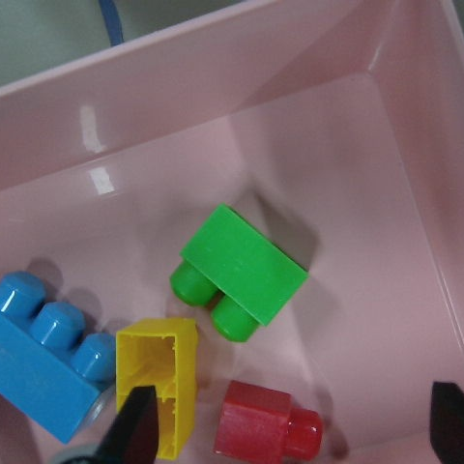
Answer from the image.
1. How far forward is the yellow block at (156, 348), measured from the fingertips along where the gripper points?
8.5 cm
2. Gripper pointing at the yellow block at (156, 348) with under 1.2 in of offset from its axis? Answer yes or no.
no
